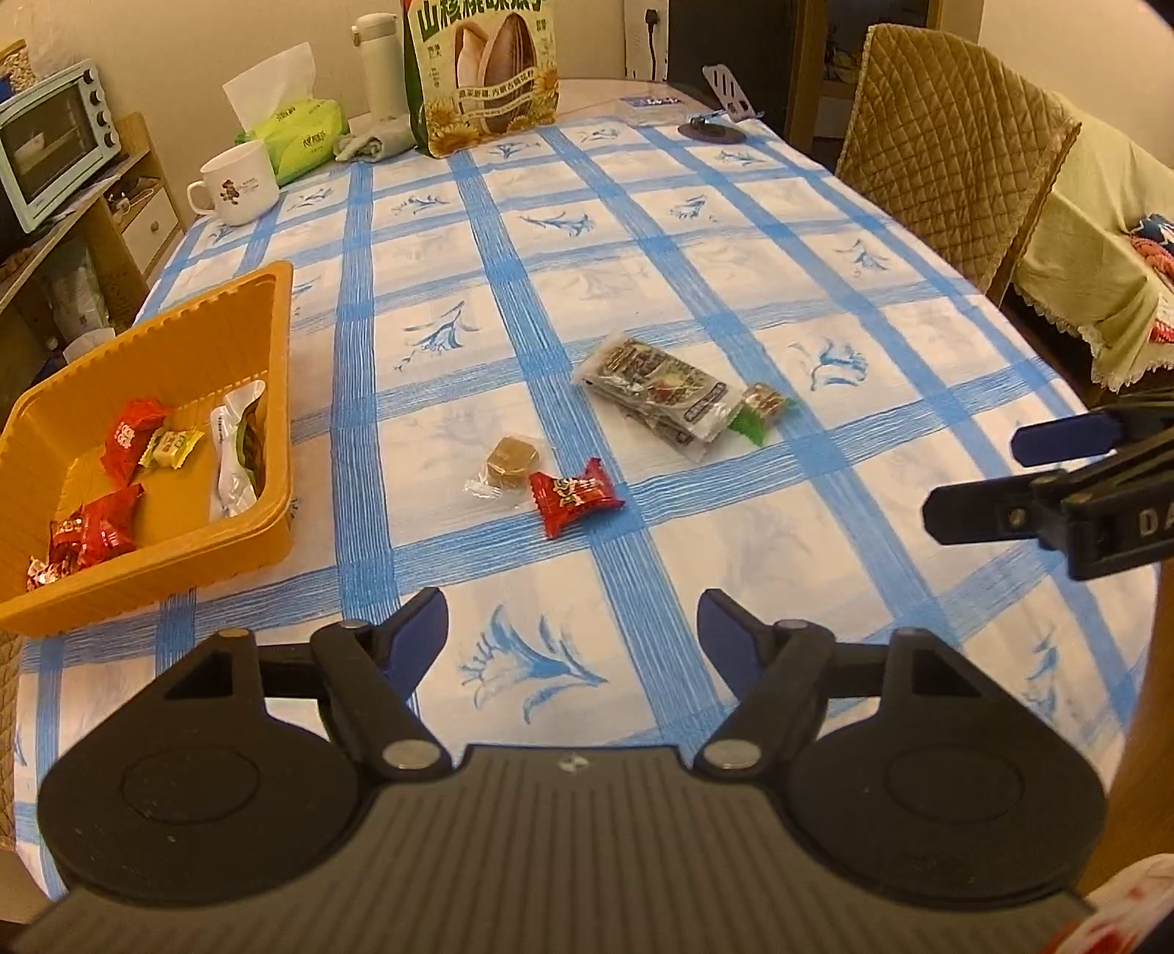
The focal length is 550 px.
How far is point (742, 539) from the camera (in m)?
0.248
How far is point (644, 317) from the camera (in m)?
0.350
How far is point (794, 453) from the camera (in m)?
0.277
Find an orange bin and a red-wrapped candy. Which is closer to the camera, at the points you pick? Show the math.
Orange bin: at (221, 339), depth ~ 31.0 cm
Red-wrapped candy: at (564, 498), depth ~ 25.2 cm
Compare the depths: 25.2 < 31.0
Closer to the camera: red-wrapped candy
